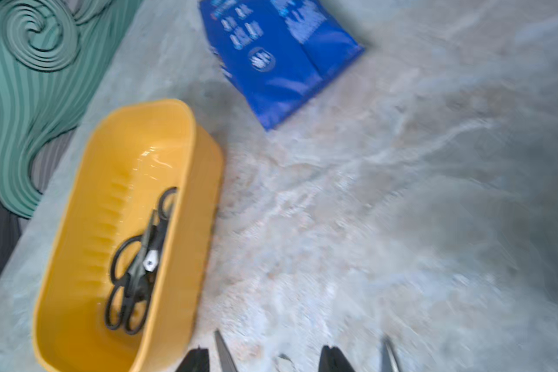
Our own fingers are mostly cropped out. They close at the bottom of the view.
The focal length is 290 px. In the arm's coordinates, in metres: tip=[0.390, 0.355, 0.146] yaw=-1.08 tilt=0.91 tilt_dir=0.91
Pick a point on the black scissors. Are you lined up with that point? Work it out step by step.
Black scissors: pixel (135, 284)
Where the gripper would land if lowered vertically: (348, 334)
Error right in the picture ≈ -0.207 m
Error up in the picture ≈ 0.037 m
Picture right, in the arm's axes = (cos(yaw), sin(yaw)) = (cos(-1.08), sin(-1.08)) = (0.471, -0.882)
Picture up, in the arm's axes = (-sin(yaw), cos(yaw)) = (0.882, 0.471)
Move = error right × picture right + error up × picture up = -0.207 × (0.471, -0.882) + 0.037 × (0.882, 0.471) = (-0.065, 0.200) m
Target = tip + move = (0.390, 0.355) + (-0.065, 0.200) = (0.325, 0.555) m
Distance to move = √((-0.065)² + 0.200²) = 0.210 m
Lined up (within 0.02 m)? 0.210 ≥ 0.02, so no
